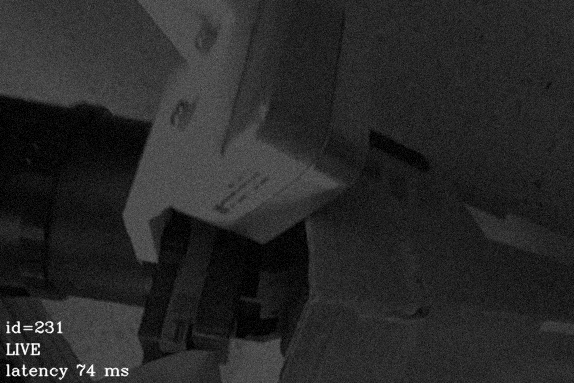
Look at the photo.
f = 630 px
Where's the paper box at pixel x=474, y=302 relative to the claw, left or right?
Right.
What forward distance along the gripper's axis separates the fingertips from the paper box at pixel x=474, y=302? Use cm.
4.7 centimetres.
